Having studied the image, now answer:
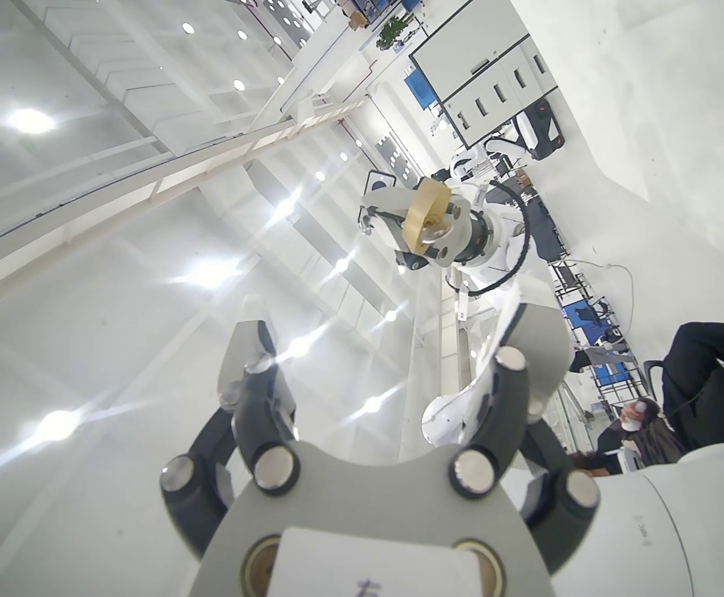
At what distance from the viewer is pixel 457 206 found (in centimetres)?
27.7

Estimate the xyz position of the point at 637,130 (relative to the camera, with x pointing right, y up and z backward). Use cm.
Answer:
(30.2, 18.5, -30.1)

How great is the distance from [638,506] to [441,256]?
18.77 inches

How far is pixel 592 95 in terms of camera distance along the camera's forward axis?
14.01 inches

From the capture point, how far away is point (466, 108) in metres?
2.021

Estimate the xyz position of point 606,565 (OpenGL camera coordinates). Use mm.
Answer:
(299, -364, -319)

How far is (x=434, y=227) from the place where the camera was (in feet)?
0.850

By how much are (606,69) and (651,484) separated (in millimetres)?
592

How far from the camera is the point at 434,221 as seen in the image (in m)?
0.254

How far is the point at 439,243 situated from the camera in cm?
28.1

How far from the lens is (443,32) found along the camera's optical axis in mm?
1825

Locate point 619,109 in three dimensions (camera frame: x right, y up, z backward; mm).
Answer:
(292, 217, -312)

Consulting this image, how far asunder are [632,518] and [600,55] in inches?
23.64

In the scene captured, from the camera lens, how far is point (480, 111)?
6.599 feet

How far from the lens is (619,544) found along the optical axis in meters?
0.333
